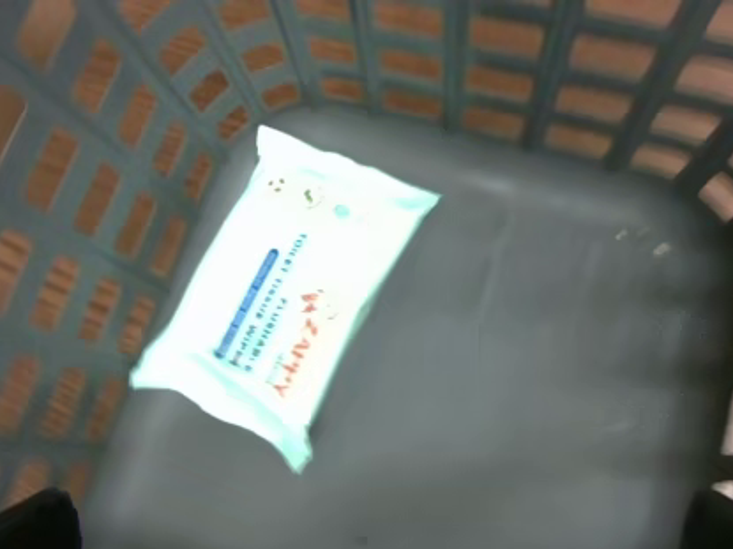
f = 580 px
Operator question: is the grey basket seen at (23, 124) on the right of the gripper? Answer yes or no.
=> no
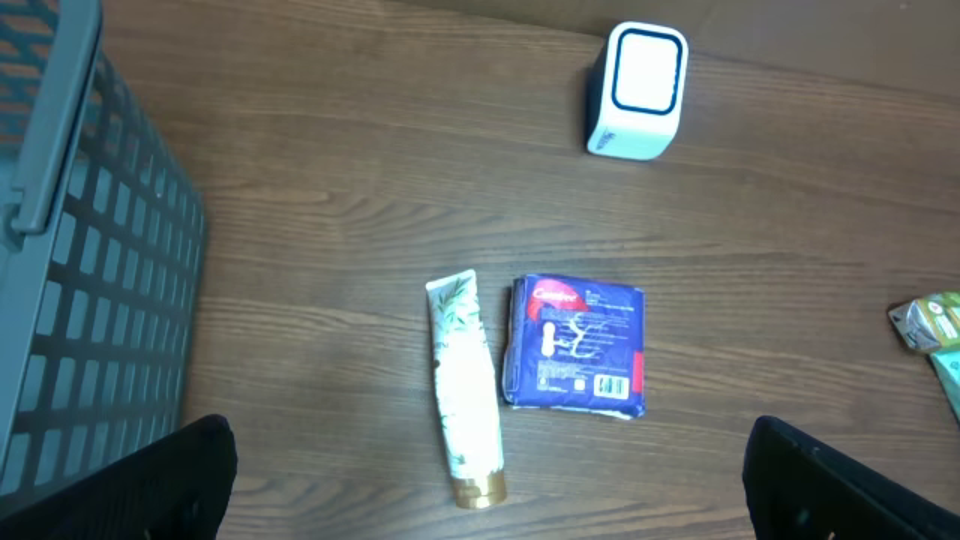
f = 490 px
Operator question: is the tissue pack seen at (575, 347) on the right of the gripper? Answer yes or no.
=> yes
